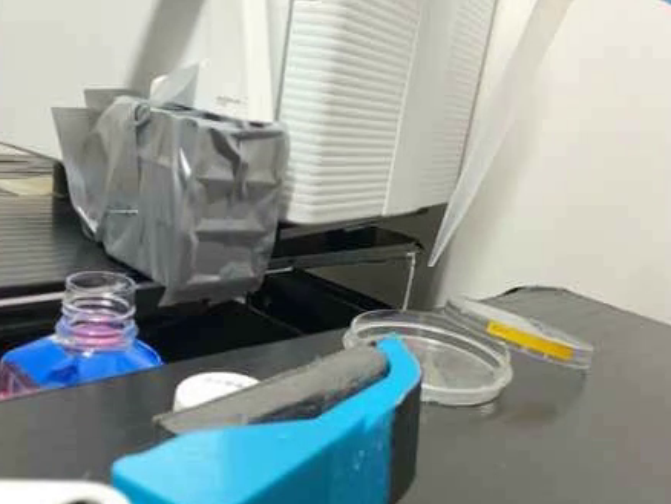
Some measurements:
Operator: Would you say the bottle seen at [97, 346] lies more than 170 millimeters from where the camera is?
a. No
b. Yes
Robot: b. Yes
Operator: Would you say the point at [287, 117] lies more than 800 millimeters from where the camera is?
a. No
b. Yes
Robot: a. No
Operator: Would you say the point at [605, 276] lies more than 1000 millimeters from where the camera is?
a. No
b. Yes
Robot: a. No
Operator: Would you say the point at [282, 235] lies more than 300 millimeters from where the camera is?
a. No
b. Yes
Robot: b. Yes
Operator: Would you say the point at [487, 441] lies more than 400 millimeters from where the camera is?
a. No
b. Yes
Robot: a. No
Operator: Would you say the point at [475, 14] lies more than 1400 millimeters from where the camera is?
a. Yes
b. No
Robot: b. No
